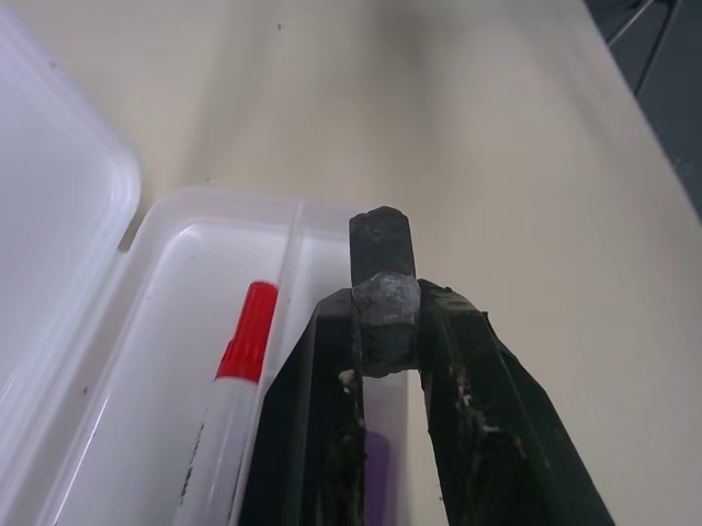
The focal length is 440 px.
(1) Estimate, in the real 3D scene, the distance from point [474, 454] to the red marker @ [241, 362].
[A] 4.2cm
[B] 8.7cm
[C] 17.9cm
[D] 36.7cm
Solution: B
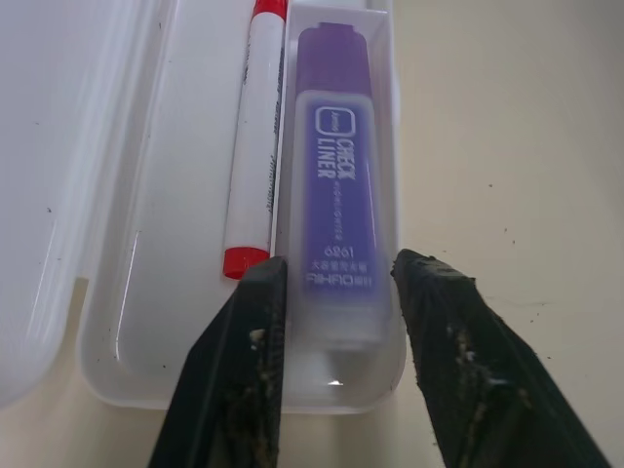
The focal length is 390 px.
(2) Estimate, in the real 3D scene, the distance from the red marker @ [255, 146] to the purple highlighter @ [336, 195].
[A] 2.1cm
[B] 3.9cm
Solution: B
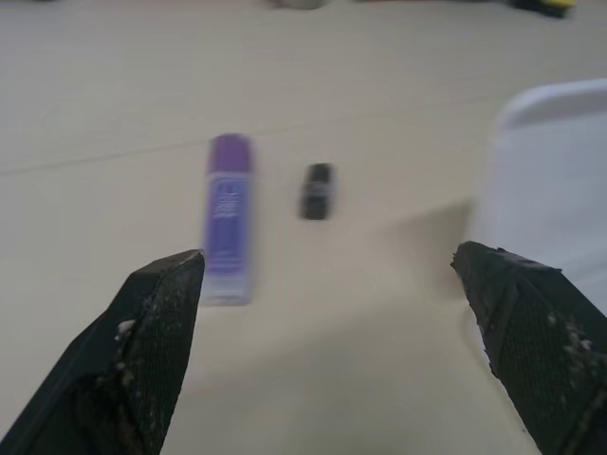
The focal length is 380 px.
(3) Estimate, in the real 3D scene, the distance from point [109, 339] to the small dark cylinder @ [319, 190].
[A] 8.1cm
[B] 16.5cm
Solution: B
